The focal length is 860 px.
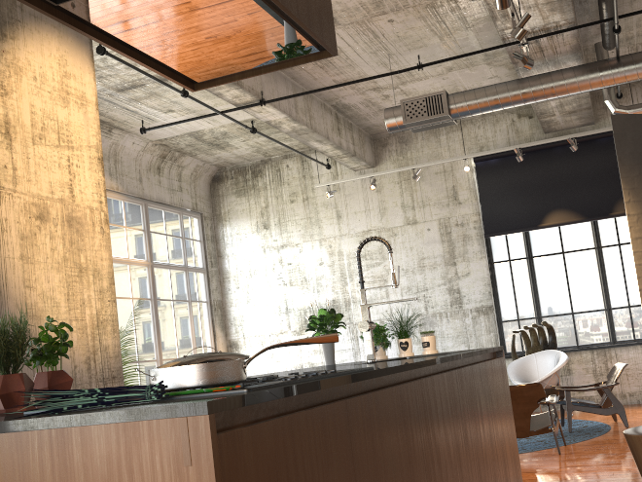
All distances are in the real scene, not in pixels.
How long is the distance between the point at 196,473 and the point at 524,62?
6632 mm

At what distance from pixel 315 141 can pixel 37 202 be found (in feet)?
26.6

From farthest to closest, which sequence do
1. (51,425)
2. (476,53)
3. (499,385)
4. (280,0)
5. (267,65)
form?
(476,53) > (499,385) > (267,65) > (280,0) > (51,425)

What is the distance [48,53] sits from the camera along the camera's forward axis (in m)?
6.23

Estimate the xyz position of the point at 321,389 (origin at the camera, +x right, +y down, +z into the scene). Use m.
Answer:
(0.00, 0.43, 2.49)

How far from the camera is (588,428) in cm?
1148

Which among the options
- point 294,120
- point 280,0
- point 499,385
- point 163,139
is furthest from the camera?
point 163,139

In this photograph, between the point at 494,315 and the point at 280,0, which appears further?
the point at 494,315

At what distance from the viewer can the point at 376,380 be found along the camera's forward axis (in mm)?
3045

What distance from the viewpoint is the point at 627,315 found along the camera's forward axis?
47.8ft

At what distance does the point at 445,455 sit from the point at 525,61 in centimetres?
489

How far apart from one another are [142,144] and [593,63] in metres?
7.33

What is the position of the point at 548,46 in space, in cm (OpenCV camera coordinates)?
(269, -231, 1052)

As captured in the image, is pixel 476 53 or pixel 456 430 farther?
pixel 476 53

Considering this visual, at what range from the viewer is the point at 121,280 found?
13.7 metres

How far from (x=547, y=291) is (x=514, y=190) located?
183 cm

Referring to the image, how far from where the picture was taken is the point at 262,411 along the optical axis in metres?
2.07

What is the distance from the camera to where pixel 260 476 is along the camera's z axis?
6.18 feet

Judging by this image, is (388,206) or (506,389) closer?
(506,389)

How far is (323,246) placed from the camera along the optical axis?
16.3 m

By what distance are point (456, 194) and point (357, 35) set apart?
5.27m

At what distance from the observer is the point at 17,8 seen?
595cm

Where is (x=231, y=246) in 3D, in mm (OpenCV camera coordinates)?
(-1757, 116, 16925)
